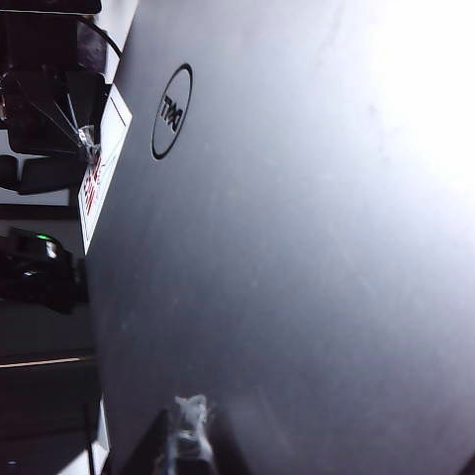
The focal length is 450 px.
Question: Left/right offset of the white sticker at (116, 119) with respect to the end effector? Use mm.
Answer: Left: 60 millimeters

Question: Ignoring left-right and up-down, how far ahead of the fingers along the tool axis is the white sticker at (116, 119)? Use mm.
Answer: 221 millimeters

